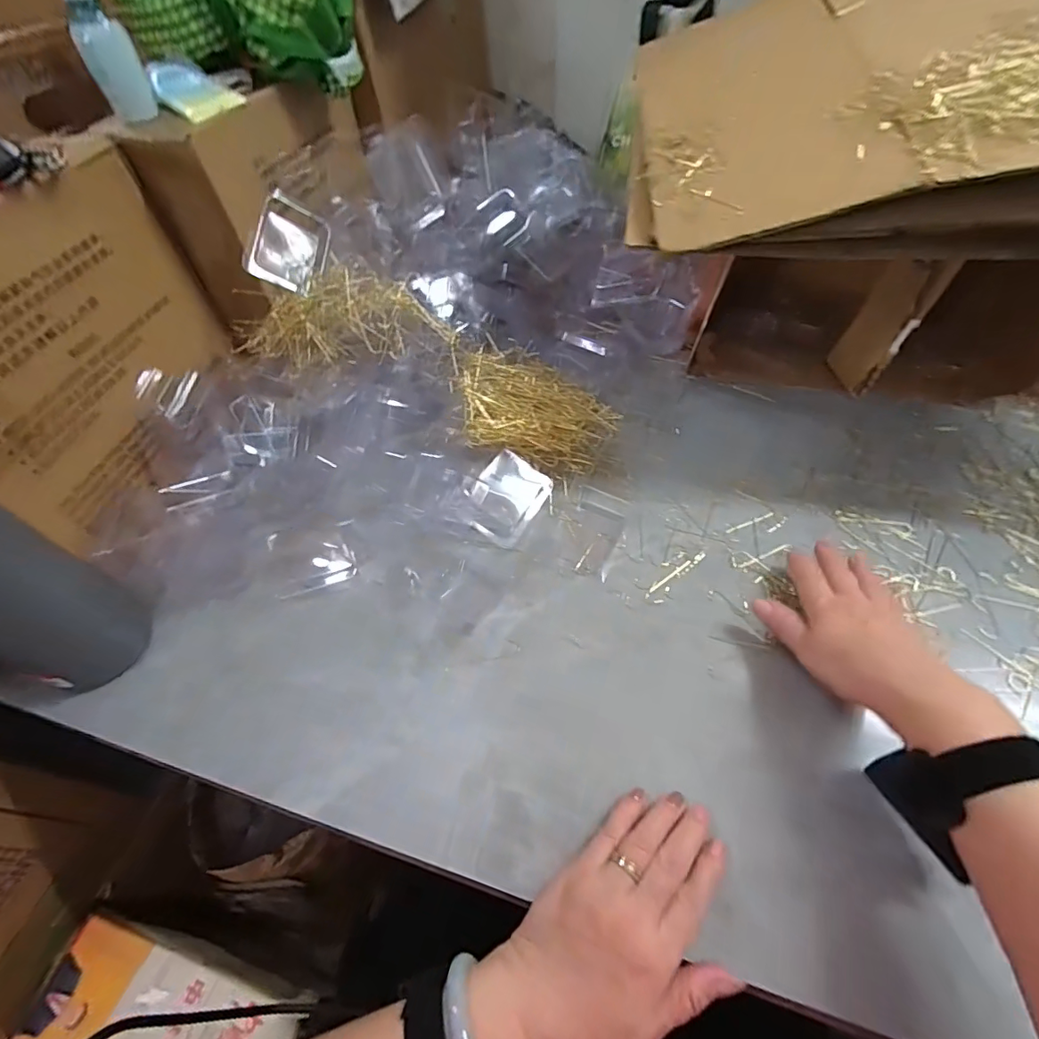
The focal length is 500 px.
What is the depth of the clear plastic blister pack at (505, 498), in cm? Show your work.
Endpoints: (527, 462), (479, 534)
Real size ≈ 8.3 cm
Size in pixels = √((527 - 479)² + (534 - 462)²) = 87 px
Depth = focal length · real size / size in pixels = 500 · 8.3 / 87 = 47.7 cm
